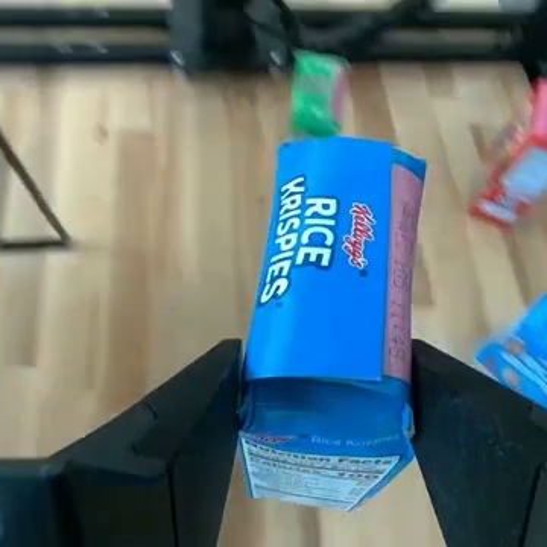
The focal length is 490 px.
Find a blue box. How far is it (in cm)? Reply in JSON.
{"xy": [325, 412], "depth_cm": 9.4}
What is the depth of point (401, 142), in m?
0.539
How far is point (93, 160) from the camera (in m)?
0.494
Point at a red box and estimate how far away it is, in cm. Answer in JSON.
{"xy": [534, 154], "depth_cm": 40.9}
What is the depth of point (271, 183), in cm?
50.3
